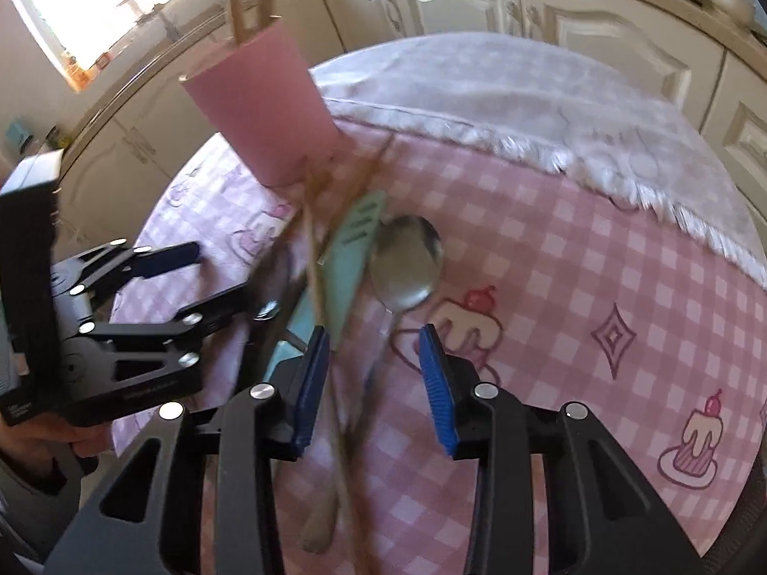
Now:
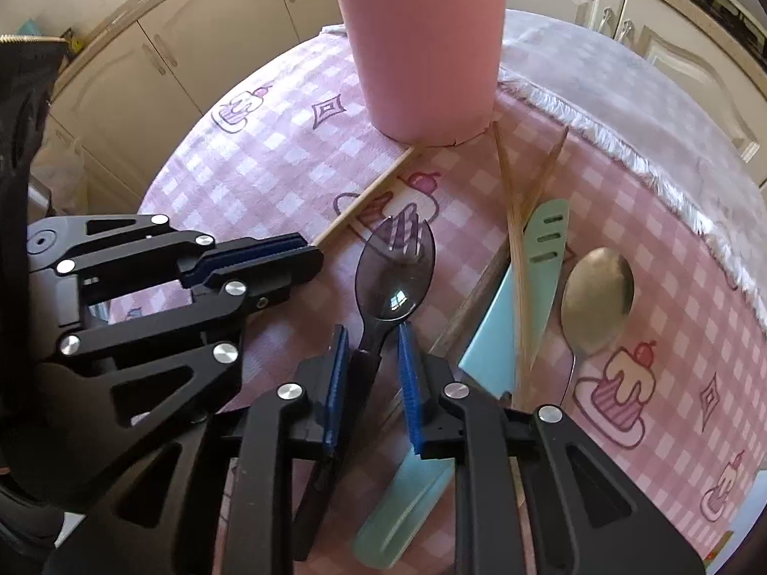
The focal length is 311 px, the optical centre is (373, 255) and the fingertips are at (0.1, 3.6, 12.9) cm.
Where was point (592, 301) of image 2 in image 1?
[400, 263]
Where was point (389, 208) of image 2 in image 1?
[258, 234]
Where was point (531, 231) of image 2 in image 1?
[346, 223]
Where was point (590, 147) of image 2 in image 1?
[419, 139]
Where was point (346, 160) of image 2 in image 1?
[238, 209]
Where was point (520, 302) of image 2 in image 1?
[313, 280]
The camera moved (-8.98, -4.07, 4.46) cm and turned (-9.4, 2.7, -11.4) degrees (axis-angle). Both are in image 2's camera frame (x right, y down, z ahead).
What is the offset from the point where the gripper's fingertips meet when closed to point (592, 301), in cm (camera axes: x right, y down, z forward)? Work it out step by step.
Same point in image 1: (400, 263)
Lens distortion: too large to triangulate
Estimated depth ≈ 10.9 cm
Right of the camera ≈ 9.5 cm
Down from the camera ≈ 2.0 cm
From the fingertips = (right, down, depth) − fingertips = (9.5, 2.0, 10.9) − (0.1, 3.6, 12.9) = (9.4, -1.6, -2.0) cm
Between the fingers? no
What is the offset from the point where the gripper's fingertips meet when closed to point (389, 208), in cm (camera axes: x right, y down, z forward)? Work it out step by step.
Same point in image 1: (258, 234)
Lens distortion: small
Without the rotation = (258, 234) rotated by (9.4, -2.7, 11.4) degrees = (249, 156)
Shift in x = 249 − 389 = -140 px
Pixels from centre = 249 − 373 = -124 px
Depth = (focal length × move right − pixels from centre × move ahead) ÷ shift = (311 × (-8.98) − (-124) × 4.46) ÷ (-140) = (-2792.78 − (-553.04)) ÷ (-140) = -2239.74 ÷ (-140) = 16.0 cm
Right of the camera = (x − centre x) × depth ÷ focal length = (389 − 373) × 16.0 ÷ 311 = 0.8 cm
Down from the camera = (y − centre y) × depth ÷ focal length = (208 − 255) × 16.0 ÷ 311 = -2.4 cm
From the fingertips = (right, down, depth) − fingertips = (0.8, -2.4, 16.0) − (0.1, 3.6, 12.9) = (0.7, -6.0, 3.1) cm
Between the fingers? no
